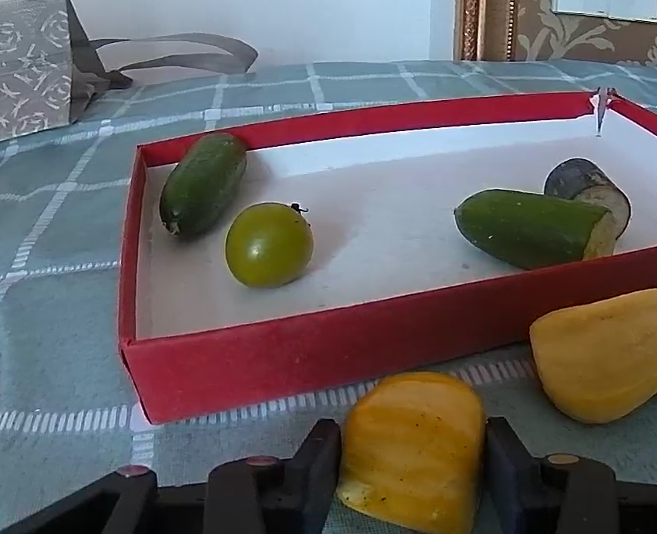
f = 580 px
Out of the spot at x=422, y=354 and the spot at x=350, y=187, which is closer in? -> the spot at x=422, y=354
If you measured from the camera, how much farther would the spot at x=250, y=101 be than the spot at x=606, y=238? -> 0.269 m
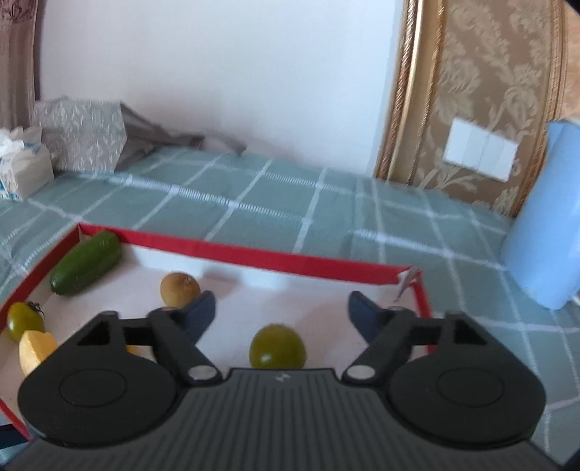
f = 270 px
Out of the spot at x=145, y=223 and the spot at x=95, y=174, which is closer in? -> the spot at x=145, y=223
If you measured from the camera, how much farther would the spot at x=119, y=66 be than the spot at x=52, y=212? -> 0.295 m
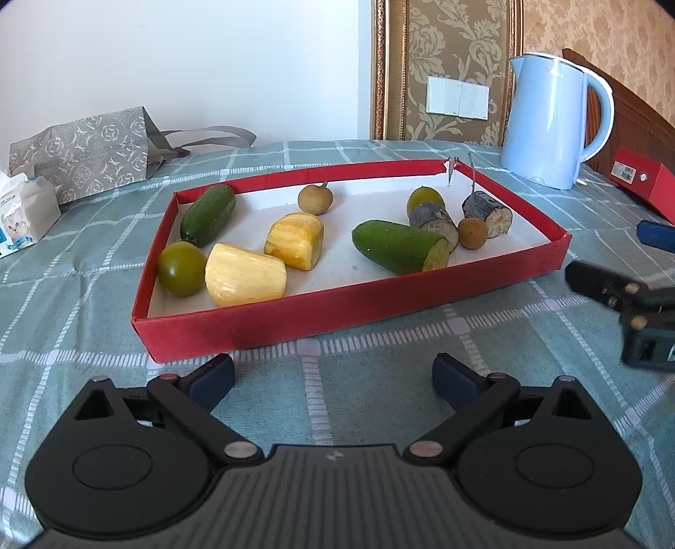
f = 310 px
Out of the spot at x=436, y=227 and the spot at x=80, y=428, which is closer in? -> the spot at x=80, y=428
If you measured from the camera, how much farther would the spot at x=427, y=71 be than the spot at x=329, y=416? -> 0.435 m
